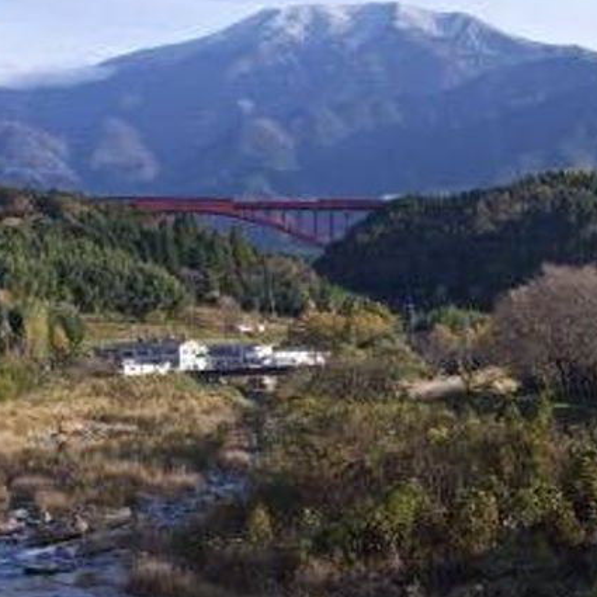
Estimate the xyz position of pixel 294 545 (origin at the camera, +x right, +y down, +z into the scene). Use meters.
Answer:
(-0.07, 5.01, 31.11)

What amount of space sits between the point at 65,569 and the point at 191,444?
24.7 meters

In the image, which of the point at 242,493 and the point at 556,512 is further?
the point at 242,493

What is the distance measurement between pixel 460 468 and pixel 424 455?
1171mm

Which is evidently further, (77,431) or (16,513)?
(77,431)

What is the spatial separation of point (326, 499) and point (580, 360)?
35.1 meters

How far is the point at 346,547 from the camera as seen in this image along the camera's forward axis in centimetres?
2991

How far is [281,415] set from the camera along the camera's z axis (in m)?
52.0

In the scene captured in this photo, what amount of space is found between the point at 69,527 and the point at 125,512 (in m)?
3.63

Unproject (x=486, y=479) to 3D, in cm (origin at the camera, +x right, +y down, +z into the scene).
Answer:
(387, 372, 3110)

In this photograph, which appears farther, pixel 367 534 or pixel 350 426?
pixel 350 426

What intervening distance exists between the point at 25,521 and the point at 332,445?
13.7m

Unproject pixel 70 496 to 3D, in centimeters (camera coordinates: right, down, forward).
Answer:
(-717, 624, 4891)

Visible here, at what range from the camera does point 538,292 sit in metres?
71.6

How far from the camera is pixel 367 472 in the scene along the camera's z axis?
33.6 meters

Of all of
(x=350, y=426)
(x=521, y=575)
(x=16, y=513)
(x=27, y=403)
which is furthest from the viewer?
(x=27, y=403)

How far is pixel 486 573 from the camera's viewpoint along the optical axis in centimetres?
2815

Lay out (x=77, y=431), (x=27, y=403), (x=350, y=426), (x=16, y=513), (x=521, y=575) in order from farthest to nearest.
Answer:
(x=27, y=403) > (x=77, y=431) > (x=16, y=513) > (x=350, y=426) > (x=521, y=575)

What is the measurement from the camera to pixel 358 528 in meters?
29.9

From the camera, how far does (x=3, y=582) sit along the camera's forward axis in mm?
34910

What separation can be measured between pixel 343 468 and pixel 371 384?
3482 centimetres

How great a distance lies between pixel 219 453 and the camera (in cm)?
5928

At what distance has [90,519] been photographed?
44628 mm
